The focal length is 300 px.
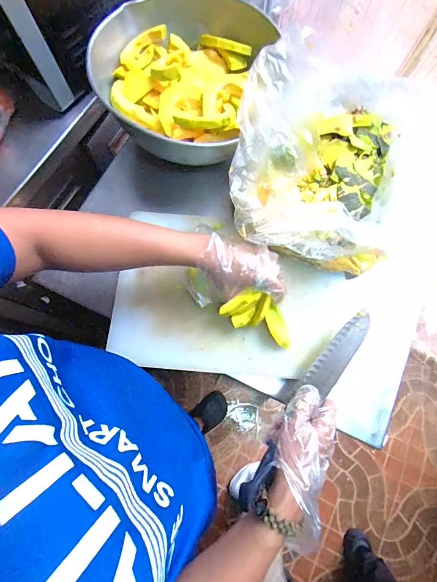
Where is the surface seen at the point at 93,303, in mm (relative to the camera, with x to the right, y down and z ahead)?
(-219, 22, 526)

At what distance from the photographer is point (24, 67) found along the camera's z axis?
542 mm

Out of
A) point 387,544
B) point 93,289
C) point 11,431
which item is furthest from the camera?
point 387,544

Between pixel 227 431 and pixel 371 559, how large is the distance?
0.629m

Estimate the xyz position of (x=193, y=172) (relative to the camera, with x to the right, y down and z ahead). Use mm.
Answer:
(-45, -213, 543)

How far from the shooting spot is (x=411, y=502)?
3.646 ft

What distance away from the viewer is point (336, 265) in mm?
482

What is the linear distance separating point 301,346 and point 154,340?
0.224 metres

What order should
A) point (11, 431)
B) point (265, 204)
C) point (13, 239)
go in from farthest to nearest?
point (265, 204) → point (13, 239) → point (11, 431)

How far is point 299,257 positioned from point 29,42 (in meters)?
0.576

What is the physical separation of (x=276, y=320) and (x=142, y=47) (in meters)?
0.527

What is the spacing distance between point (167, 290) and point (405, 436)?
1208mm

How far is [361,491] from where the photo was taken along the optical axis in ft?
3.691

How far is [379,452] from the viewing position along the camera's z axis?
1.159m

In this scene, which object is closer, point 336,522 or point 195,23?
point 195,23

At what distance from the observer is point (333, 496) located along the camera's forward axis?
1.119 metres

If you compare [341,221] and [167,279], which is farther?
[167,279]

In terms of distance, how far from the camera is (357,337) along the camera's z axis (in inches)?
16.11

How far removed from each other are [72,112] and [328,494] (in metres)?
1.403

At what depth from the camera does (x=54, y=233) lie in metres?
0.310

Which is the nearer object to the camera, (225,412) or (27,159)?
(27,159)

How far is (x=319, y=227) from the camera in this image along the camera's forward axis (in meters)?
0.403

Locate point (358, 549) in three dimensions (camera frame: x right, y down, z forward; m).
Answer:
(0.486, 0.901, 1.050)
